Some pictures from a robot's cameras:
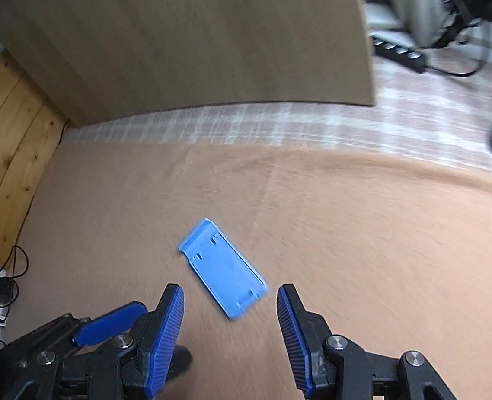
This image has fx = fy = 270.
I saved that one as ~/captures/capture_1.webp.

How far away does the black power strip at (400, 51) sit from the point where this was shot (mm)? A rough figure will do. The camera is 211mm from the black power strip at (400, 51).
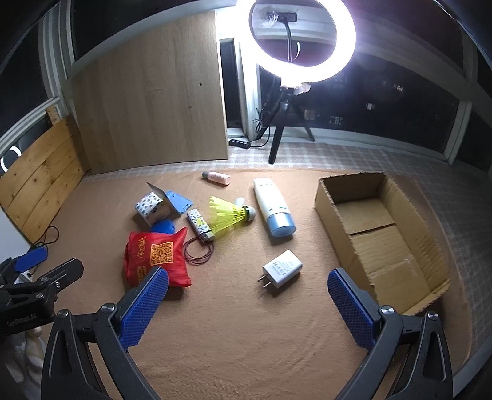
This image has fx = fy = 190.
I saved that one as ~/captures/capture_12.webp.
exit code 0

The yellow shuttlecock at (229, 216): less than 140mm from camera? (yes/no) No
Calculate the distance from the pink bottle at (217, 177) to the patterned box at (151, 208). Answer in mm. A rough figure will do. 157mm or so.
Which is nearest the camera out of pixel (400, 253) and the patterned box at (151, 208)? Pixel (400, 253) is closer.
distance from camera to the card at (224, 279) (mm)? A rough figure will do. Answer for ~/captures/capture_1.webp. The depth is 192mm.
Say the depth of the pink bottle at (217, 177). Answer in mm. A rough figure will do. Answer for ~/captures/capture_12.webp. Around 410mm.
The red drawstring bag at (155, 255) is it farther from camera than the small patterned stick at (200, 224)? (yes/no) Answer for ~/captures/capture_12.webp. No
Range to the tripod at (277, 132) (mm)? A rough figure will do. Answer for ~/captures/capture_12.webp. Depth: 431mm.
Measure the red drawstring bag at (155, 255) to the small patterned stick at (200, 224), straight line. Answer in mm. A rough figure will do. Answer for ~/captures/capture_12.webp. About 103mm, straight-line.
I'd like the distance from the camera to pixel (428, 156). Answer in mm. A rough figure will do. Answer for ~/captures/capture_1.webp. Roughly 162mm.
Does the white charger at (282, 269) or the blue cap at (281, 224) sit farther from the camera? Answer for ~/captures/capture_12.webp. The blue cap is further.
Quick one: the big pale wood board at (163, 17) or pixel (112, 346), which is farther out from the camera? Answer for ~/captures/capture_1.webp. The big pale wood board at (163, 17), by depth.
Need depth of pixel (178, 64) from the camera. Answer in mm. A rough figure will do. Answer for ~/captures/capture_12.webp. 332mm or so.
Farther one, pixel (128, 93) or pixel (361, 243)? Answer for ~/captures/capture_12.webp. pixel (128, 93)
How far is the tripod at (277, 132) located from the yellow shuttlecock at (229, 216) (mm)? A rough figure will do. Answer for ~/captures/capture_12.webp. roughly 261mm
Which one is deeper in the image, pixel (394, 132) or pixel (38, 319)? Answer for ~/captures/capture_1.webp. Pixel (38, 319) sits farther back.
